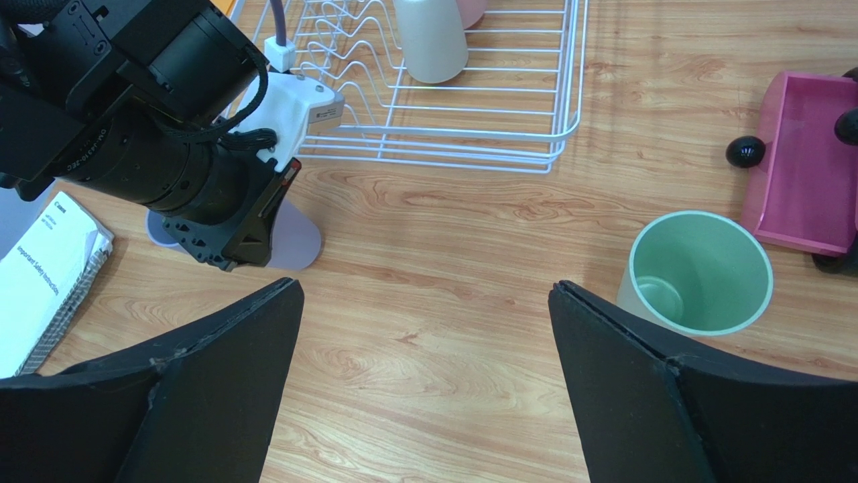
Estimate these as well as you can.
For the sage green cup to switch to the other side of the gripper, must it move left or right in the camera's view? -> left
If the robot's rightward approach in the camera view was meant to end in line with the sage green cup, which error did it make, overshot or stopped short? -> stopped short
